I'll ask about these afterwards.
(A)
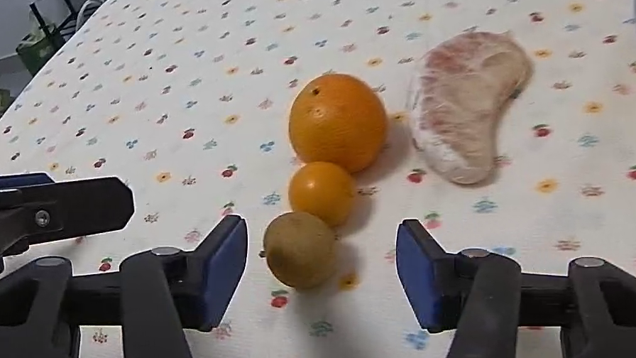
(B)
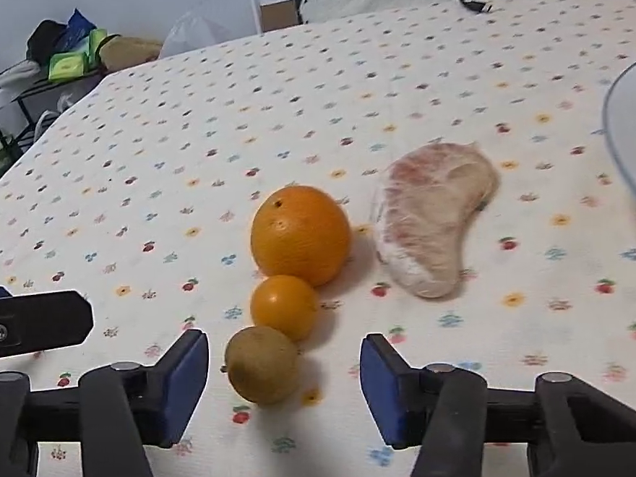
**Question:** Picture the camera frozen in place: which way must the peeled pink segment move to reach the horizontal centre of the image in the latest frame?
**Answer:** left

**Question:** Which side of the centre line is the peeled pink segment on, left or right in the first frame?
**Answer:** right

